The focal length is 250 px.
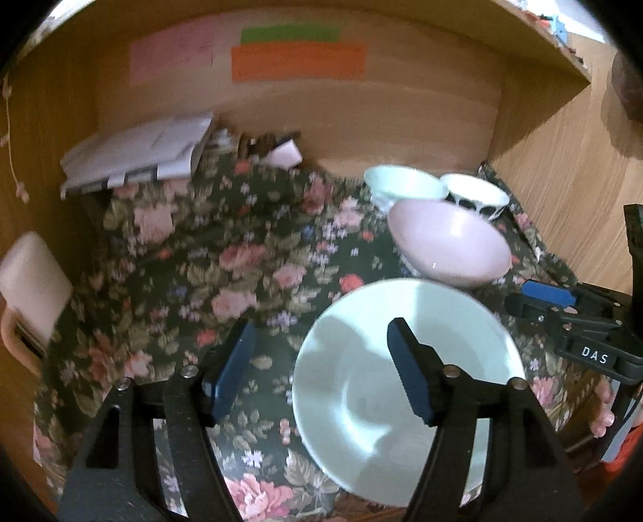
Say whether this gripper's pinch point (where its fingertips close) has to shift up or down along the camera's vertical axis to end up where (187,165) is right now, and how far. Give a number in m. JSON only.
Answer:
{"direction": "up", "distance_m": 0.129}

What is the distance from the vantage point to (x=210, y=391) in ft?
0.209

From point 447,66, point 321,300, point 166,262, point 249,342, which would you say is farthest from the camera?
point 447,66

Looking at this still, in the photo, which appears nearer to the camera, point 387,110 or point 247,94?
point 247,94

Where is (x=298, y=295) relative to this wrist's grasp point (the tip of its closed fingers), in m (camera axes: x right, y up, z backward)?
(-0.023, -0.003, -0.123)

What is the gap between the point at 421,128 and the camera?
390 mm

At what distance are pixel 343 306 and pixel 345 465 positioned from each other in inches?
4.94

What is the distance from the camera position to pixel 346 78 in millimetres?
313

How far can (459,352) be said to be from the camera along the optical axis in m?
0.189

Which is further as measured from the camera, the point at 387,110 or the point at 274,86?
the point at 387,110

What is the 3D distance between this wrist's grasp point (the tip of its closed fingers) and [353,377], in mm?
75

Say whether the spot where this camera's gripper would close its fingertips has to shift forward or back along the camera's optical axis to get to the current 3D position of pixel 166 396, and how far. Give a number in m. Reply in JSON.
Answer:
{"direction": "back", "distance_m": 0.075}

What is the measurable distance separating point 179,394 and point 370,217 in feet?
1.131

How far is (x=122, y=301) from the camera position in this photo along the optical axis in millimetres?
226

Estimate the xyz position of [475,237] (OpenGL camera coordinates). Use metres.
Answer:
(0.207, 0.029, -0.286)

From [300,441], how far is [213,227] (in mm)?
271

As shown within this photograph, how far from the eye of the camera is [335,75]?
30.7 cm

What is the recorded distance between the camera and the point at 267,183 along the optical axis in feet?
0.981

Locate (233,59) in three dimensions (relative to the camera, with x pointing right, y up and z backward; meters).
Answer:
(-0.129, 0.294, -0.260)

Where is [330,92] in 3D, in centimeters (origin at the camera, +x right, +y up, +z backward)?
(1.4, 26.1, -32.7)

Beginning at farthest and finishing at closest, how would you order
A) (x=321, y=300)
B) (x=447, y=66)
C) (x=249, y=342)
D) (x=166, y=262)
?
(x=447, y=66)
(x=166, y=262)
(x=321, y=300)
(x=249, y=342)

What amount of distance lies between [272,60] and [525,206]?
517 mm

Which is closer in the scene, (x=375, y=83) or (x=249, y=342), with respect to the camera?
(x=249, y=342)

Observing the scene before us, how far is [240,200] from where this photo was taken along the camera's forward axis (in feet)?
0.958

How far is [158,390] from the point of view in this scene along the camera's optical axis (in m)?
0.062

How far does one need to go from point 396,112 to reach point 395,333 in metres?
0.400

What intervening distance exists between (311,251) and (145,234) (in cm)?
21.3
